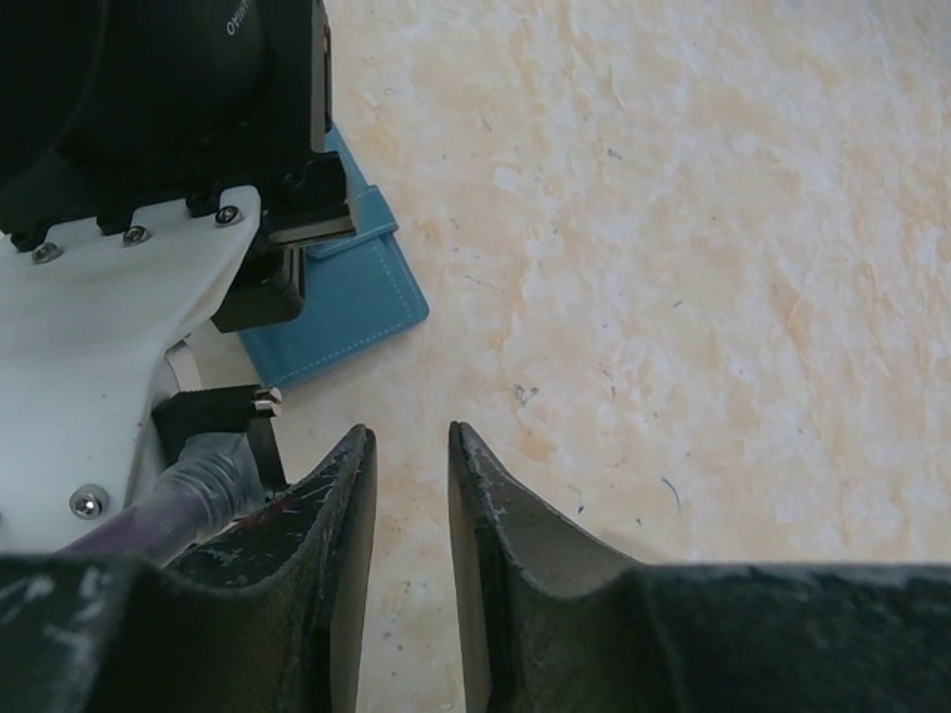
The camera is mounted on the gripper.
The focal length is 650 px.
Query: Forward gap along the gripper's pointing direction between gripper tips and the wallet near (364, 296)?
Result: About 0.111 meters.
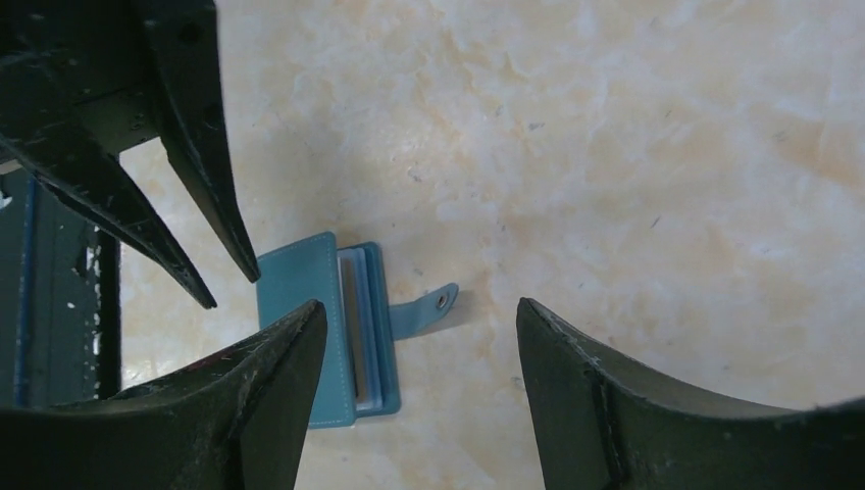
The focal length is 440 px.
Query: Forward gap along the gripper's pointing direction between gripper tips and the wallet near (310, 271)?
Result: About 0.070 meters.
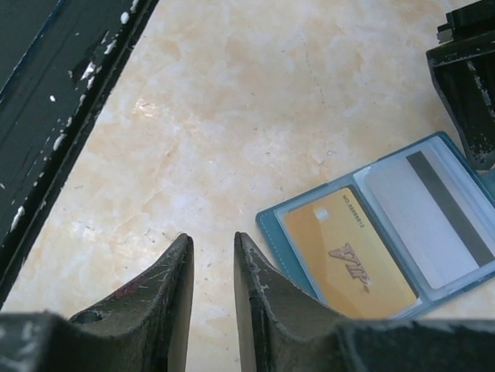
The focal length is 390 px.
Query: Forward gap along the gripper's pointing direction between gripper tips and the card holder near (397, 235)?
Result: About 0.064 meters.
